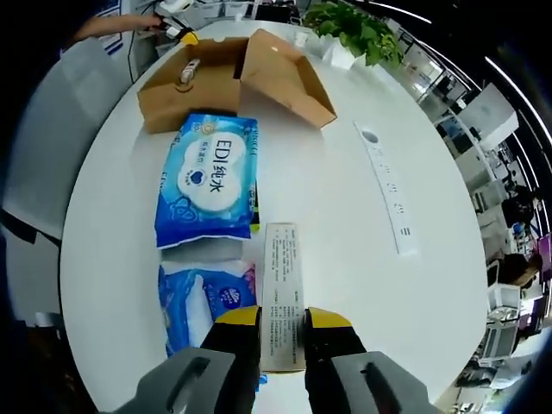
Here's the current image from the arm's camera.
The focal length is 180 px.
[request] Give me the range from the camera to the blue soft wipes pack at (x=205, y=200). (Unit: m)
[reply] Somewhere near 0.173 m.
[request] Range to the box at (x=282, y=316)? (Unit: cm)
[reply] 9.8 cm, roughly.
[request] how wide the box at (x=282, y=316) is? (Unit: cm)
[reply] The box at (x=282, y=316): about 2.5 cm.
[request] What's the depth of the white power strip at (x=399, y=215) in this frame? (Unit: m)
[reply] It's about 0.276 m away.
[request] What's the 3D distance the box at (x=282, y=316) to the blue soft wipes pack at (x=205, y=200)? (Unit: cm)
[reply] About 13.3 cm.
